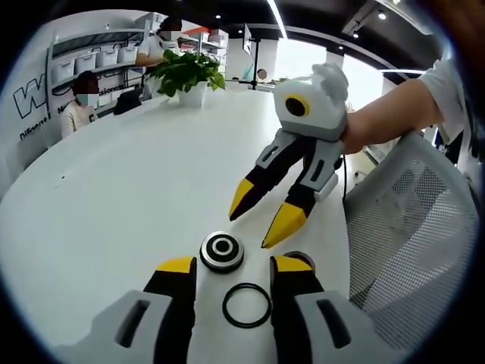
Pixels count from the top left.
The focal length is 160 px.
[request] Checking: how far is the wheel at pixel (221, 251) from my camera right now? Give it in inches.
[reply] 5.5 in.
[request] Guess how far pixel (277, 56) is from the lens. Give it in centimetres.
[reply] 361.0 cm.
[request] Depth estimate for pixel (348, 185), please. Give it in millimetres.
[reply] 1542 mm.
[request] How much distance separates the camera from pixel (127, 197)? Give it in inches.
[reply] 8.2 in.
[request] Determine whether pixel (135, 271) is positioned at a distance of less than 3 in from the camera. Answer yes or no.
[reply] No.
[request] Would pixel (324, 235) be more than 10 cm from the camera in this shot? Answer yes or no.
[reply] Yes.
